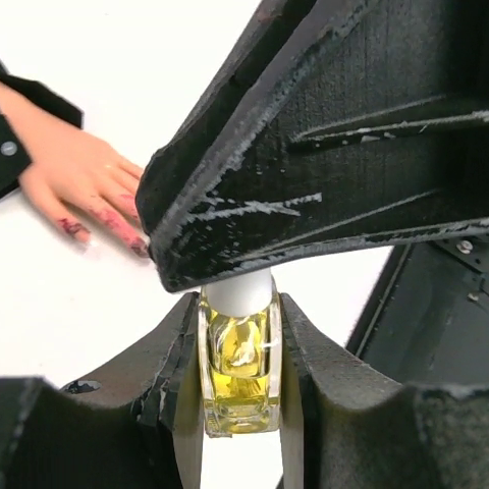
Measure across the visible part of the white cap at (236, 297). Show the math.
Real size ≈ 1.6 cm
Endpoints: (209, 305), (272, 287)
Apparent size = √((272 − 209)² + (305 − 287)²) = 66 px
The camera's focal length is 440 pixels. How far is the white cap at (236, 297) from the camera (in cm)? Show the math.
Distance from the camera = focal length × real size ÷ apparent size = 440 × 1.6 ÷ 66 = 10.7 cm
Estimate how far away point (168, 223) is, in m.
0.087
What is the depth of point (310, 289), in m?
0.425
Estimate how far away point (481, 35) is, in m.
0.087
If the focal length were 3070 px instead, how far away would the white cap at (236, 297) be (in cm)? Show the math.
Distance from the camera = focal length × real size ÷ apparent size = 3070 × 1.6 ÷ 66 = 74.4 cm
